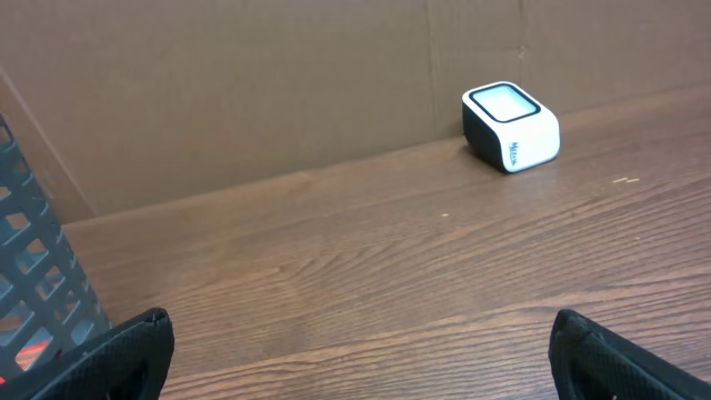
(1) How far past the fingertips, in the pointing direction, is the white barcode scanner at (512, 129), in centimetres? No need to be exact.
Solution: 38 cm
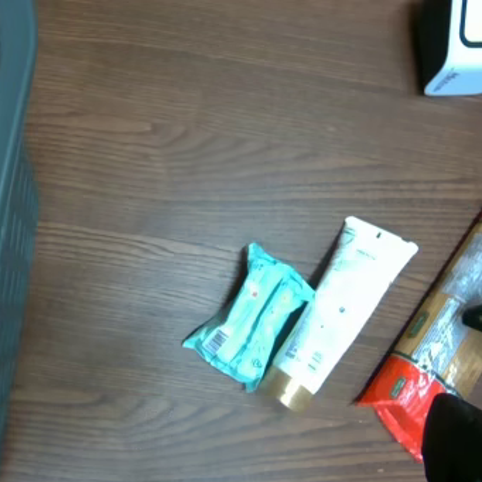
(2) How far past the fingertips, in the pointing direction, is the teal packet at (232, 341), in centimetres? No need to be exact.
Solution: 29 cm
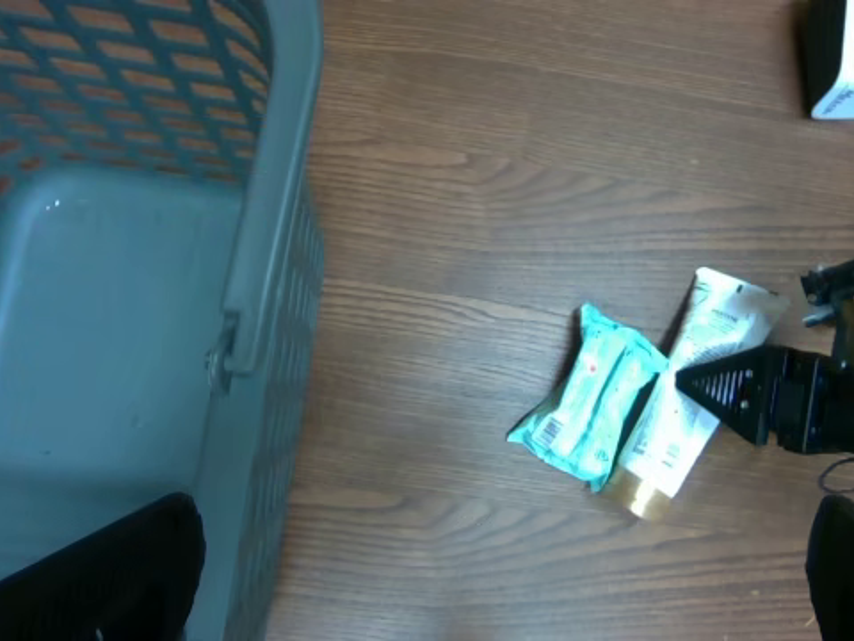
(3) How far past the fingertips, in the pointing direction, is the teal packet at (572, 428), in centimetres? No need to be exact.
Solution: 29 cm
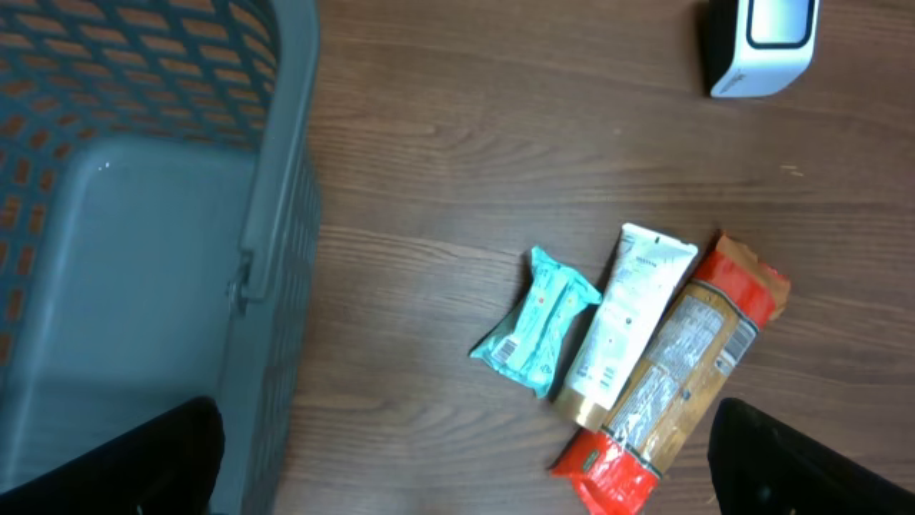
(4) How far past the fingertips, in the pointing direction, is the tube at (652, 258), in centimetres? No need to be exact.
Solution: 35 cm
